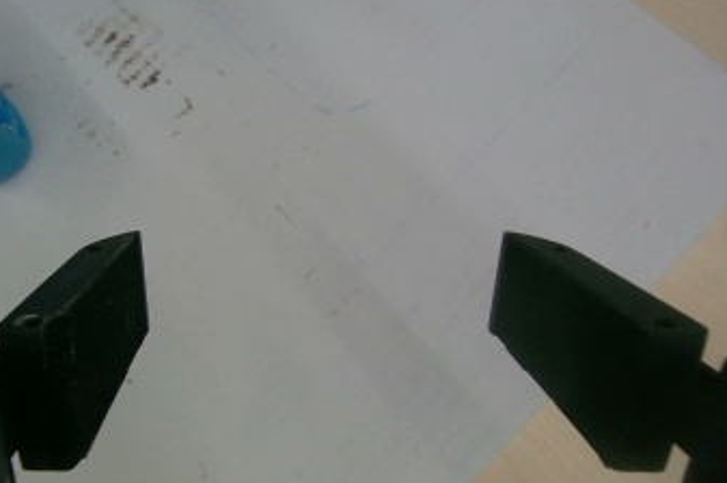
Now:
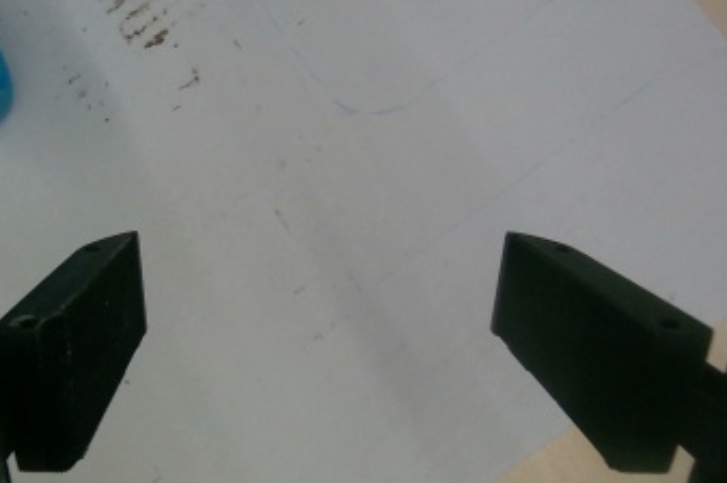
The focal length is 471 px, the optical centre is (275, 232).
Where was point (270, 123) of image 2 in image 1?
[260, 133]
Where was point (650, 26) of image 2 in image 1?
[571, 4]
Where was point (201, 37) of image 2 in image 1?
[189, 72]
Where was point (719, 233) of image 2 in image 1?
[676, 164]
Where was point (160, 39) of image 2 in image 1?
[154, 79]
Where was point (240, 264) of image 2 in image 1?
[251, 259]
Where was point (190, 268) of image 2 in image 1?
[207, 270]
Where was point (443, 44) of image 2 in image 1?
[398, 45]
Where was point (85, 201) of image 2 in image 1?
[104, 226]
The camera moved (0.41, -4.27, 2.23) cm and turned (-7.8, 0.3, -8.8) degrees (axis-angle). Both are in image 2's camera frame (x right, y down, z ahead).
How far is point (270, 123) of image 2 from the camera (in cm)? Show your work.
Match in image 1: (260, 133)
Lens distortion: small
Without the rotation = (260, 133) rotated by (7.8, -0.3, 8.8) degrees = (278, 62)
Disparity in y = 62 - 123 = -61 px
Pixels from centre = 62 - 232 = -170 px
Depth = (focal length * move down - pixels from centre * move ahead) / disparity = (471 * (-4.27) - (-170) * 2.23) / (-61) = (-2011.17 - (-379.1)) / (-61) = -1632.07 / (-61) = 26.8 cm
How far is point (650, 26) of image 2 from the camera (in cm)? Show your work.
Match in image 1: (571, 4)
Lens distortion: small
Without the rotation = (571, 4) rotated by (7.8, -0.3, 8.8) degrees = (628, -27)
Disparity in y = -27 - 26 = -53 px
Pixels from centre = -27 - 232 = -259 px
Depth = (focal length * move down - pixels from centre * move ahead) / disparity = (471 * (-4.27) - (-259) * 2.23) / (-53) = (-2011.17 - (-577.57)) / (-53) = -1433.6 / (-53) = 27.0 cm
